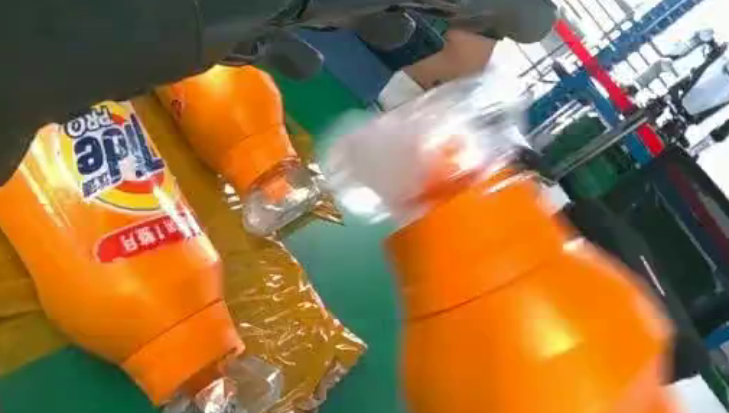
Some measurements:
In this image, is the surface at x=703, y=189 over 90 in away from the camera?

no

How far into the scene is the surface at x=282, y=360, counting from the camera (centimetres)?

approx. 38.4 cm

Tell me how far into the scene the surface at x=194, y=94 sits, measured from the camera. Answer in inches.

approx. 15.8 in

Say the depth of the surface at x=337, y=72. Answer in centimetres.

approx. 70.4 cm

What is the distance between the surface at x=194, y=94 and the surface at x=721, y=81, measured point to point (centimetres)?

approx. 329.1 cm

